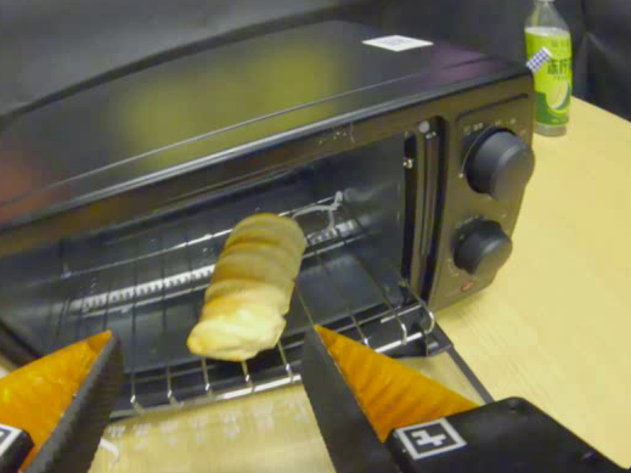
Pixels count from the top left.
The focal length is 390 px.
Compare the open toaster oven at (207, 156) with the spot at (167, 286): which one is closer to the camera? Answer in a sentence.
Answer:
The open toaster oven at (207, 156) is nearer the lens.
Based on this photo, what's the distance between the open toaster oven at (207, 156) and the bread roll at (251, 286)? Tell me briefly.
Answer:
Straight line: 0.083 m.
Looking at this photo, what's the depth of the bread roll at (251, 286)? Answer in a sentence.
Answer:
I'd say 0.183 m.
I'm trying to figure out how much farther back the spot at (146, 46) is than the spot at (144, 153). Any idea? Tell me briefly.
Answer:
Estimated 0.268 m.
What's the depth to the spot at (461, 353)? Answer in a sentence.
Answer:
It's roughly 0.237 m from the lens.
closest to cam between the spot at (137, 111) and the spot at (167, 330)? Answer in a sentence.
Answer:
The spot at (137, 111) sits closer.
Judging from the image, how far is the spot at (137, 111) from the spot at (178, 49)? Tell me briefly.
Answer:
Best guess: 0.310 m.
